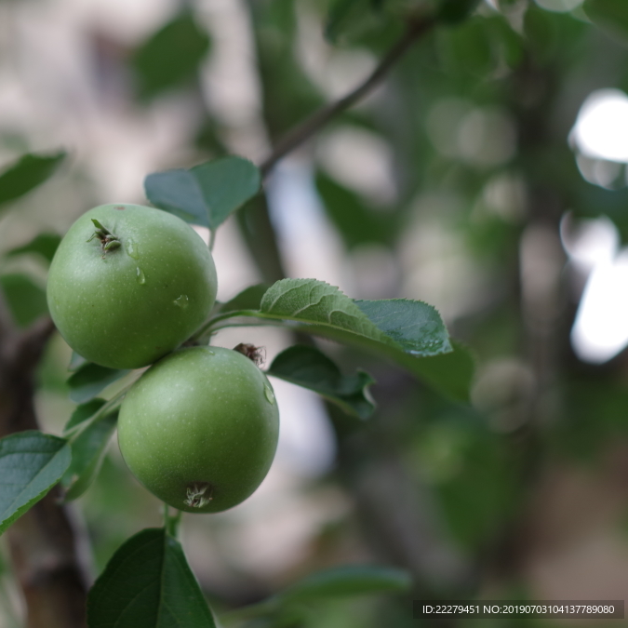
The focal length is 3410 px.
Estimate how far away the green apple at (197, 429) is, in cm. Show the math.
Edge pixels: (197, 345), (197, 513)
True size ≈ 4.2 cm
Size in pixels = 513 − 345 = 168 px
Distance = focal length × true size / size in pixels = 3410 × 4.2 / 168 = 85.2 cm
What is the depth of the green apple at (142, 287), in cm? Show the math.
Edge pixels: (46, 287), (217, 287)
True size ≈ 4.4 cm
Size in pixels = 217 − 46 = 171 px
Distance = focal length × true size / size in pixels = 3410 × 4.4 / 171 = 87.7 cm
